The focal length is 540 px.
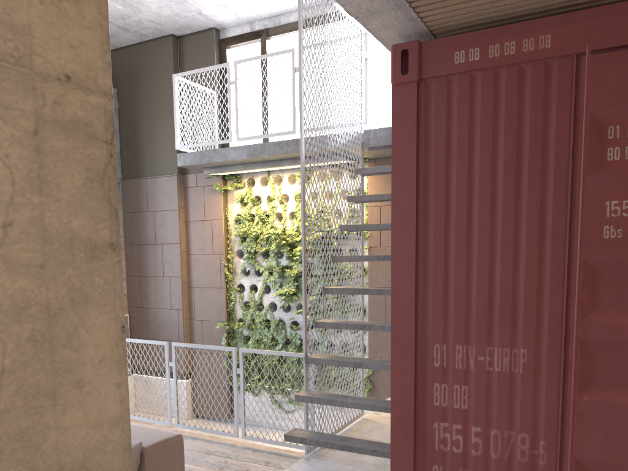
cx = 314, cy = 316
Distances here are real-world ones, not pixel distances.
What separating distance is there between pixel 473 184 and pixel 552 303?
2.74 feet

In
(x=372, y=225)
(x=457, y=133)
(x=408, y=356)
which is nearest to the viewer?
(x=457, y=133)

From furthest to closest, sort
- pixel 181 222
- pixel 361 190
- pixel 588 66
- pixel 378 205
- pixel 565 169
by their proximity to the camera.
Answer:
pixel 181 222 → pixel 378 205 → pixel 361 190 → pixel 565 169 → pixel 588 66

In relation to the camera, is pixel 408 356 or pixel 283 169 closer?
pixel 408 356

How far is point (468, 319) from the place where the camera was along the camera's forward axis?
330cm

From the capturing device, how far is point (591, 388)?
300 cm

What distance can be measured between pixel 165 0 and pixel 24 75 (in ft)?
22.7

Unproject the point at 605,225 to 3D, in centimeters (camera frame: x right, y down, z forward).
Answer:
(155, -49, 286)

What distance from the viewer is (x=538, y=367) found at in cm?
314

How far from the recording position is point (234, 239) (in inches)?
313

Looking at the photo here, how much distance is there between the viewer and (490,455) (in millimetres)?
3328

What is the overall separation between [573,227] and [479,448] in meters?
1.43

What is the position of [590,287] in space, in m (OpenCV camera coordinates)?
(1.51, -0.16, 2.95)

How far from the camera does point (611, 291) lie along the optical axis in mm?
2912

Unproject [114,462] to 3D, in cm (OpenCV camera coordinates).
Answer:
(-45, 33, 123)

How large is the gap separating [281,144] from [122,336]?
5.46 metres

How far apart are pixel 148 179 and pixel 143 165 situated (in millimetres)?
230

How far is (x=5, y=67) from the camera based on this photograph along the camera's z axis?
3.16ft

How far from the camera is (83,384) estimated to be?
1.14 meters

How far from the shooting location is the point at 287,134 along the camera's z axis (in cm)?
622

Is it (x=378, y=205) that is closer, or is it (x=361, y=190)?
(x=361, y=190)

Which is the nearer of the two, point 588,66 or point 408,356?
point 588,66

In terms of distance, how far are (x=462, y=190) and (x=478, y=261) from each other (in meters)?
0.44
